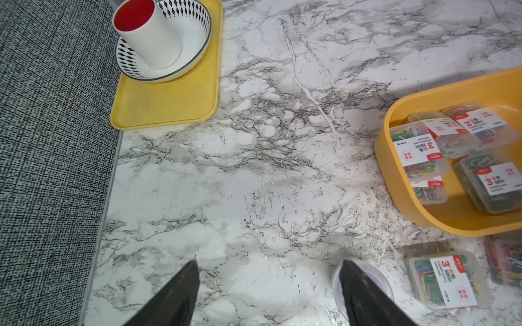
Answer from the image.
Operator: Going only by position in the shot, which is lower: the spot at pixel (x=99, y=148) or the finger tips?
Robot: The finger tips
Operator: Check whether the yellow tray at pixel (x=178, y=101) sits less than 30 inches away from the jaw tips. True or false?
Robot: True
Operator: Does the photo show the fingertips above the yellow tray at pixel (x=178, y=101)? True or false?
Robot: False
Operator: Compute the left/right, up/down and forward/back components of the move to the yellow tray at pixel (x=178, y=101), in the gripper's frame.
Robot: 6.7 inches to the left, 1.3 inches up and 12.0 inches forward
